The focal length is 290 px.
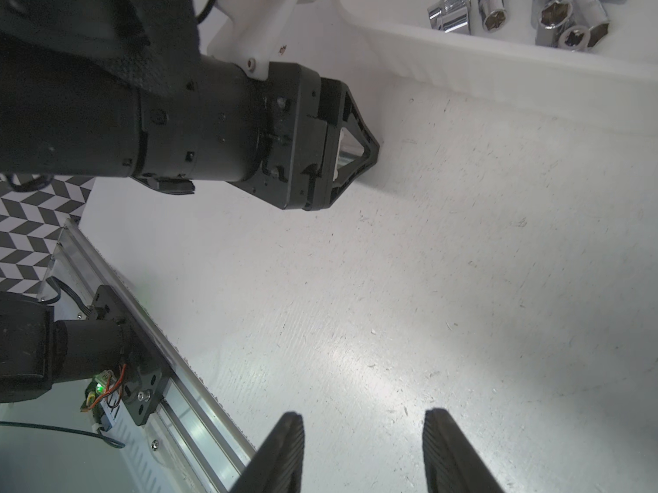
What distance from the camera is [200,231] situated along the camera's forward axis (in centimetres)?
32.1

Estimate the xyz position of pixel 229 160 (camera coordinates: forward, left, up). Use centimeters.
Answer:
(15.0, 5.0, 4.1)

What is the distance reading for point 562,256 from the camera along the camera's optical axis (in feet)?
0.53

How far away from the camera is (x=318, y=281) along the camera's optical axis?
23.7 cm

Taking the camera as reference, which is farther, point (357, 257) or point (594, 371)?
point (357, 257)

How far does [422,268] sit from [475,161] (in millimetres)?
73

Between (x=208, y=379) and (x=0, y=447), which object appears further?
(x=0, y=447)

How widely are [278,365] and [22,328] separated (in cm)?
24.4

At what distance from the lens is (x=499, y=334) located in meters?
0.17

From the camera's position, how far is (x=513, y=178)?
0.585ft

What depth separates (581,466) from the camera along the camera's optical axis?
14.2 cm

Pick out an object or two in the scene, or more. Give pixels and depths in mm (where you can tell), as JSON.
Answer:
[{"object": "socket", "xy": [343, 152]}, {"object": "storage box wall", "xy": [493, 71], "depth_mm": 151}]

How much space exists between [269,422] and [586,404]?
21.2 cm

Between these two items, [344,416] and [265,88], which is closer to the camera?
[265,88]

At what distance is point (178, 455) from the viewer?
11.26 inches

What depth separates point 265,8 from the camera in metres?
0.14

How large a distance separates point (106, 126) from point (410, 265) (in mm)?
175

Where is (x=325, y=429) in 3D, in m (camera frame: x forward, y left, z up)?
(0.213, 0.002, -0.125)
